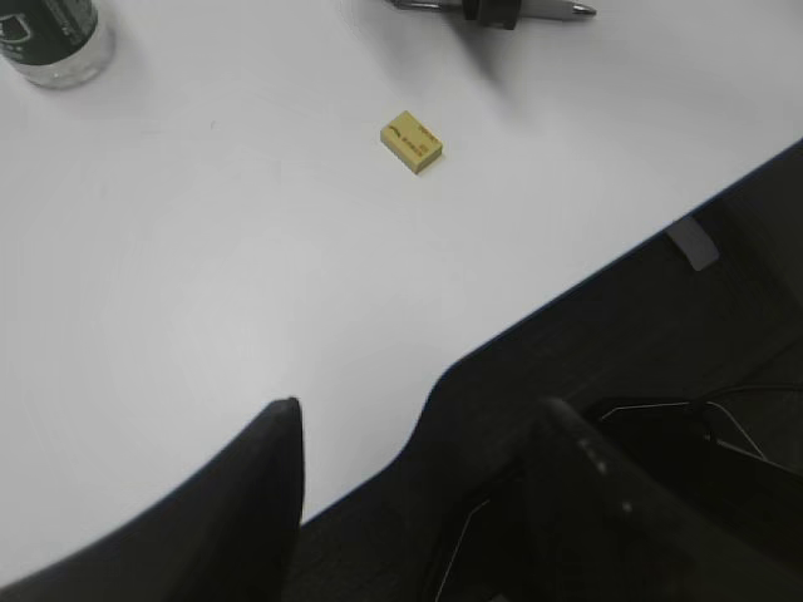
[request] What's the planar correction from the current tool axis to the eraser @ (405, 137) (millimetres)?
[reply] To center the eraser @ (405, 137) on the tool axis, the gripper moves 2 mm left and 25 mm up.
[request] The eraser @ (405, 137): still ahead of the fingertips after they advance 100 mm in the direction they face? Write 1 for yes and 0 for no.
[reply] 1
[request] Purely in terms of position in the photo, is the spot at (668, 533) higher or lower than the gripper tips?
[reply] The spot at (668, 533) is lower in the photo.
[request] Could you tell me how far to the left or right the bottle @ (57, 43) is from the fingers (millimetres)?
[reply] 189 mm left to line up with the bottle @ (57, 43).
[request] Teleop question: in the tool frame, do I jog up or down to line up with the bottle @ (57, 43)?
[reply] For pointing at the bottle @ (57, 43), the required vertical shift in the end effector's frame is up.
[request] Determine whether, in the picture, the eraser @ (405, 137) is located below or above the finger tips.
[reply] The eraser @ (405, 137) appears above the finger tips in the picture.
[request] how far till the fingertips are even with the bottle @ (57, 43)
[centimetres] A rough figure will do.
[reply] 26 cm in the pointing direction.
